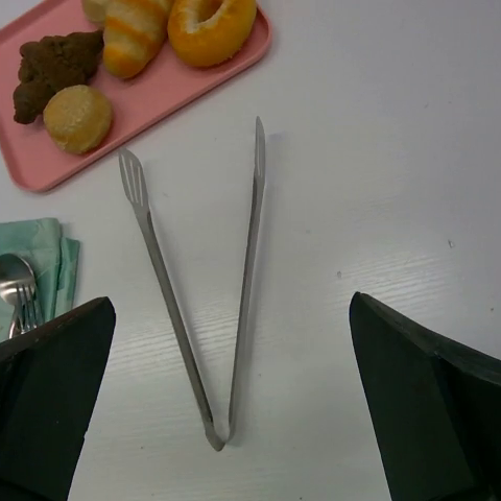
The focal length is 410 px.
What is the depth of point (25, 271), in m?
0.380
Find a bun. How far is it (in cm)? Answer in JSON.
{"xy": [78, 117], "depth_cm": 38.5}
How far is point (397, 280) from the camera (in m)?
0.328
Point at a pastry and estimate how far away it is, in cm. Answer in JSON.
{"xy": [55, 68], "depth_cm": 39.7}
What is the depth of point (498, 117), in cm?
34.5
